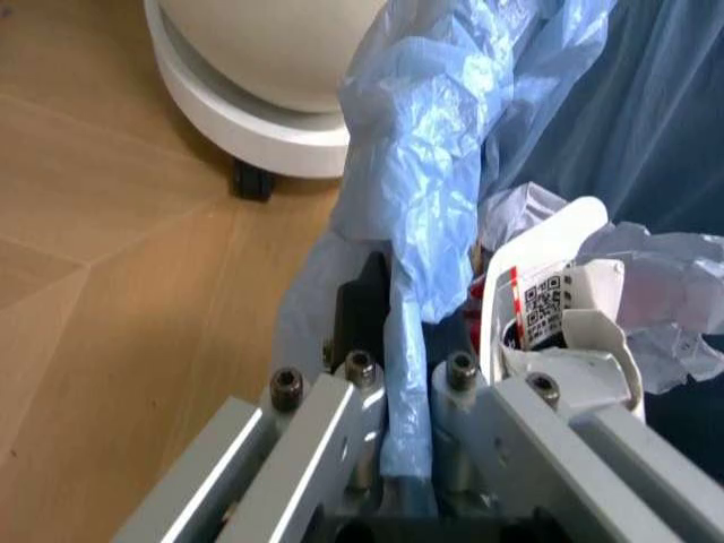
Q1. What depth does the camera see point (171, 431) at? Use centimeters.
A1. approx. 37.2cm

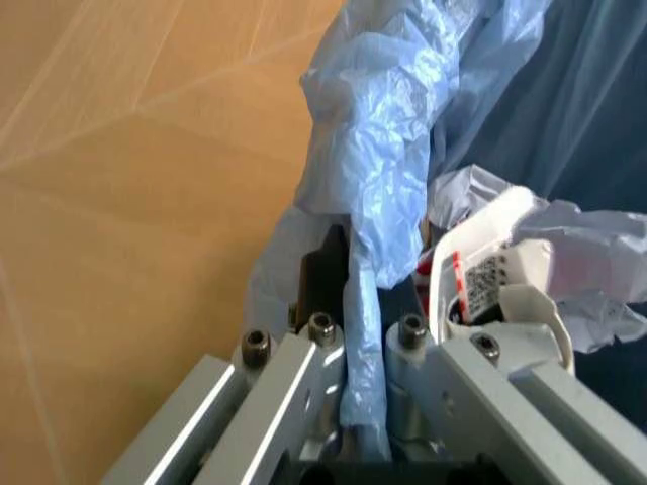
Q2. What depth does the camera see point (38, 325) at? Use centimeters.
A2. approx. 38.9cm

